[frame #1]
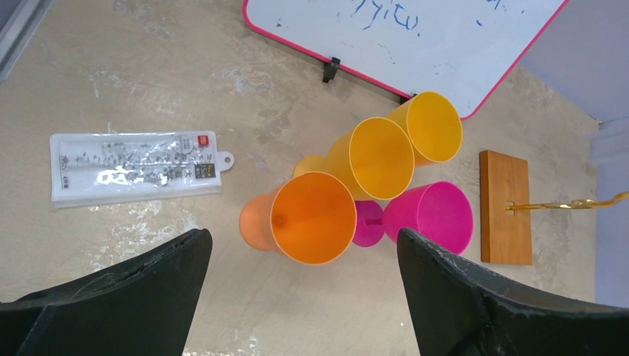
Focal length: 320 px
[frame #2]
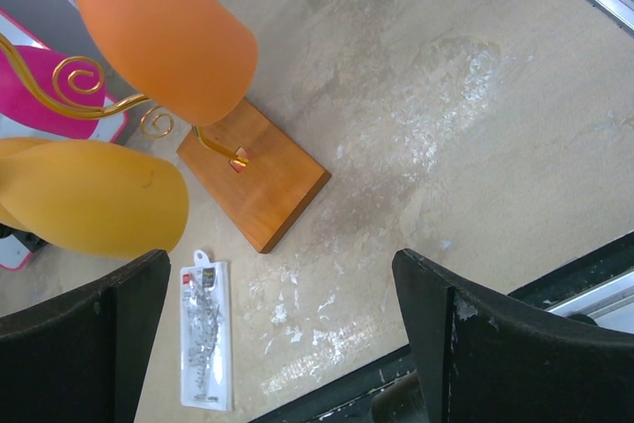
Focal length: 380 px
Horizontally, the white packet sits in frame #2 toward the left.
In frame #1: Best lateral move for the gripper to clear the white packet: right.
